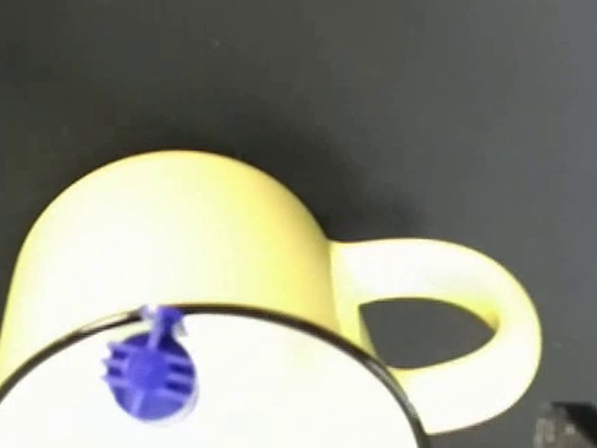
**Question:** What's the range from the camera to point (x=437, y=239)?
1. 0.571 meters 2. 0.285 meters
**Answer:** 2

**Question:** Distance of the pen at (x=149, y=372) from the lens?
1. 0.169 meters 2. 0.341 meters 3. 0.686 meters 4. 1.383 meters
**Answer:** 1

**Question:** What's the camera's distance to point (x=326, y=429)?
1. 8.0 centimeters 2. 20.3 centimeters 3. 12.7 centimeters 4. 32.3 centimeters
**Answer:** 2

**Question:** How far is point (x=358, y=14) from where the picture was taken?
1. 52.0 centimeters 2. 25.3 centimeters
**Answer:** 2

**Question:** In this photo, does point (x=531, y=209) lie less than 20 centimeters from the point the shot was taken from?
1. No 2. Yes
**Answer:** 1

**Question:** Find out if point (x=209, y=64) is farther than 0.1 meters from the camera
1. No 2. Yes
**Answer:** 2

